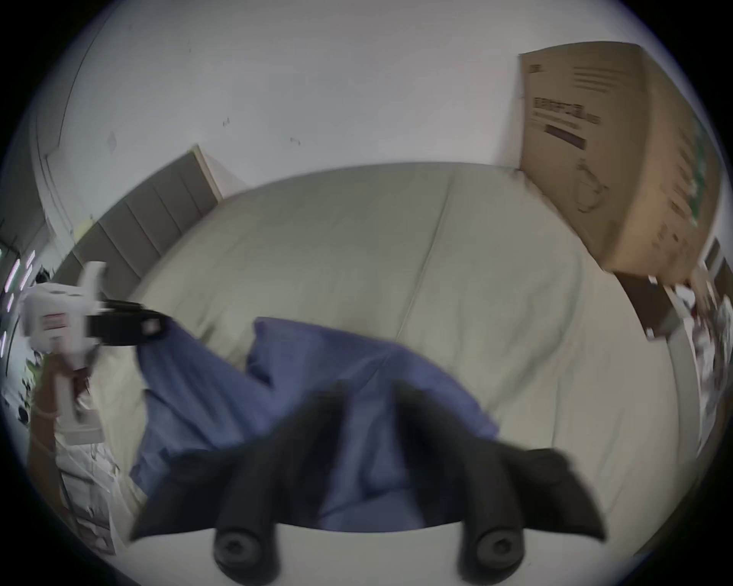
### If you stretched a string from pixel (255, 211) straight to pixel (363, 236), how long would it be in millimetres?
486 millimetres

### How far is pixel (484, 227) away from pixel (275, 282) in millimetres?
422 millimetres

### What's the depth to pixel (275, 282) in millimetres?
372 millimetres

### Given pixel (255, 211) and pixel (363, 236), return the one closer to the camera.
pixel (363, 236)

